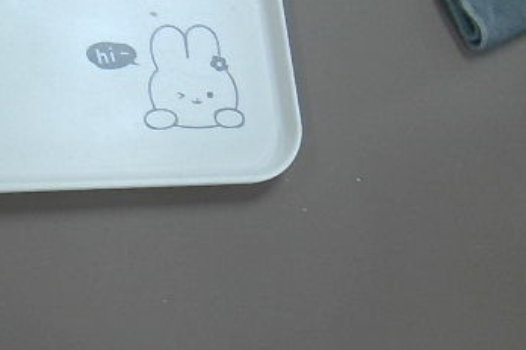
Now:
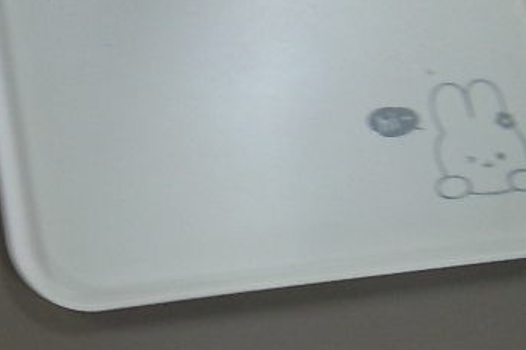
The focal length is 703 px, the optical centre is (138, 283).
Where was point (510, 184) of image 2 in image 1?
[214, 121]
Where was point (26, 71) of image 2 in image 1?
out of view
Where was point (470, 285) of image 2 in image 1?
[167, 209]
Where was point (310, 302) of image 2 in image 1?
[7, 213]
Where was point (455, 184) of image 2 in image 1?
[163, 117]
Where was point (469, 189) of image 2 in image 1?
[175, 122]
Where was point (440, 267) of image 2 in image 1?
[140, 191]
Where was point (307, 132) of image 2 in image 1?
[21, 54]
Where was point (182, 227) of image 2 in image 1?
out of view
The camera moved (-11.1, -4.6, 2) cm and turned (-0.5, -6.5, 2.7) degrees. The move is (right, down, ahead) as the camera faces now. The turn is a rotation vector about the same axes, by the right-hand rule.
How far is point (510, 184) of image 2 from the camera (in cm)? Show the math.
Same point in image 1: (214, 121)
Lens distortion: small
With the camera's turn undone = (214, 121) rotated by (0.5, 6.5, -2.7) degrees = (288, 106)
Disparity in x = 288 - 510 = -222 px
Pixels from centre = 288 - 138 = 150 px
Depth = (focal length * move right - pixels from centre * move ahead) / disparity = (703 * (-11.1) - 150 * 2) / (-222) = (-7803.3 - 300) / (-222) = -8103.3 / (-222) = 36.5 cm
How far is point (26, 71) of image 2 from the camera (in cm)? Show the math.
Same point in image 1: out of view, so can't triangulate
Estimated depth: about 34.2 cm
